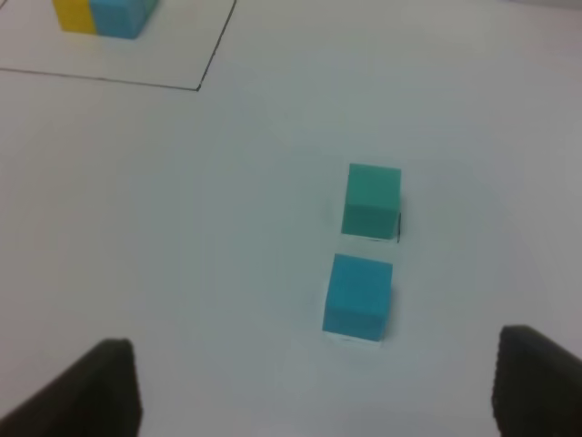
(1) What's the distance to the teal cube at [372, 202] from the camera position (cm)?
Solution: Around 40.8cm
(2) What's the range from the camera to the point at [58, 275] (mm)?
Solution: Around 403mm
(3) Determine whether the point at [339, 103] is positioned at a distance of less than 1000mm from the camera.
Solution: Yes
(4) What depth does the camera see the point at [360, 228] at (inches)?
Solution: Around 16.8in
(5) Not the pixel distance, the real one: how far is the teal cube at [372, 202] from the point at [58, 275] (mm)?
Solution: Around 234mm
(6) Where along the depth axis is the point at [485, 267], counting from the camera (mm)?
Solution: Around 420mm
